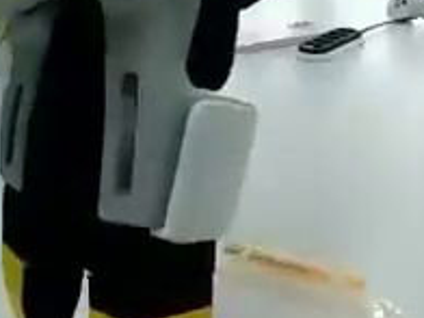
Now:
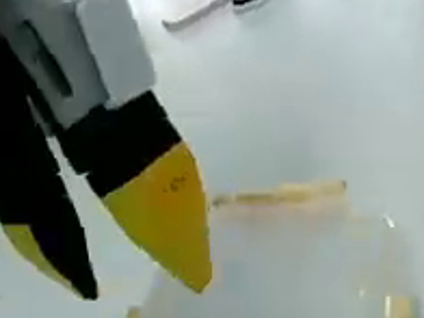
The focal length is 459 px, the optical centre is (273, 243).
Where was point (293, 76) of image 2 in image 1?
[339, 145]
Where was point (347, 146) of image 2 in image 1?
[374, 235]
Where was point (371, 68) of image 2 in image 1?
[418, 164]
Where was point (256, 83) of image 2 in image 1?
[300, 139]
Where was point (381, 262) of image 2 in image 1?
out of view
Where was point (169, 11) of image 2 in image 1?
hidden
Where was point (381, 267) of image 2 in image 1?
out of view
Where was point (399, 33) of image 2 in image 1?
out of view
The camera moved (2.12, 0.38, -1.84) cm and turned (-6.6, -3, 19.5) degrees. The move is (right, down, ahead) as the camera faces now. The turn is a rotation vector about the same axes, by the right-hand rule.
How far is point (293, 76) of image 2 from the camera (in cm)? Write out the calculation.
In image 1: (339, 145)
Lens distortion: too large to triangulate
Depth ≈ 40.8 cm
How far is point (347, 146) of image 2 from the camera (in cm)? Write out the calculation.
In image 1: (374, 235)
Lens distortion: small
Without the rotation = (374, 235) rotated by (6.6, 3, -19.5) degrees = (383, 144)
Parallax in x = 383 − 347 = 36 px
Pixels from centre = 383 − 273 = 110 px
Depth = (focal length × move right − pixels from centre × move ahead) ÷ parallax = (459 × 2.12 − 110 × (-1.84)) ÷ 36 = (973.08 − (-202.4)) ÷ 36 = 1175.48 ÷ 36 = 32.7 cm
